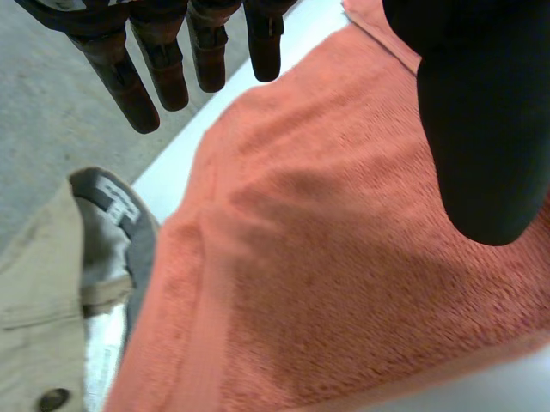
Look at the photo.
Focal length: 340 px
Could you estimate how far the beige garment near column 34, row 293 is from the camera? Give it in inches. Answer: about 11.0 inches
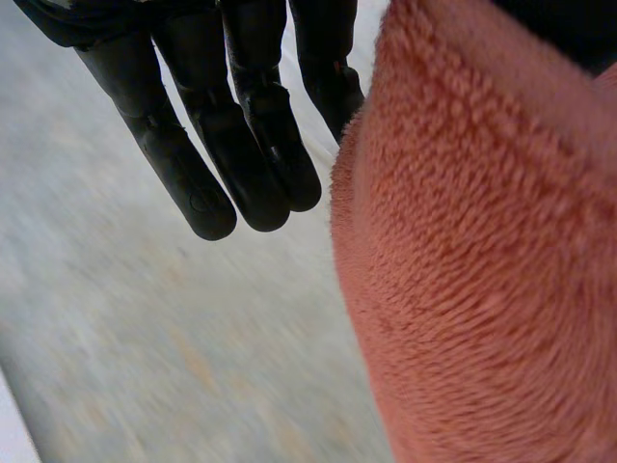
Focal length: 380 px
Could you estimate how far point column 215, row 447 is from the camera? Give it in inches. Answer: about 18.7 inches
